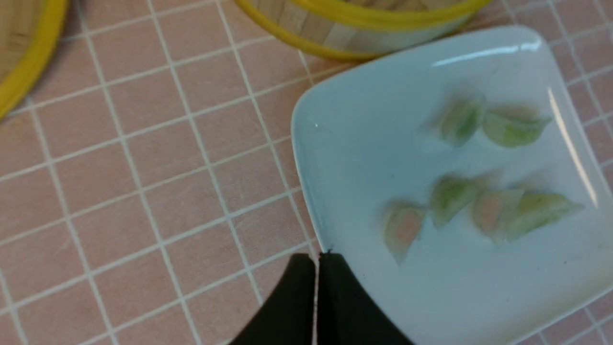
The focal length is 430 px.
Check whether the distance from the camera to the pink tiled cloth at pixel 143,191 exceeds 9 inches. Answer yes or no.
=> Yes.
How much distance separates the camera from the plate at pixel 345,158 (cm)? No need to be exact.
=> That's 32 centimeters.
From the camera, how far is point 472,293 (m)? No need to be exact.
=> Estimated at 0.32 meters.
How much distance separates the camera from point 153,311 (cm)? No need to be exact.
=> I'd say 29 centimeters.
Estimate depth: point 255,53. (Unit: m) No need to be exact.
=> It's roughly 0.33 meters from the lens.
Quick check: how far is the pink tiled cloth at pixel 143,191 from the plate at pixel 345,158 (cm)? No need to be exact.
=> Approximately 14 centimeters.
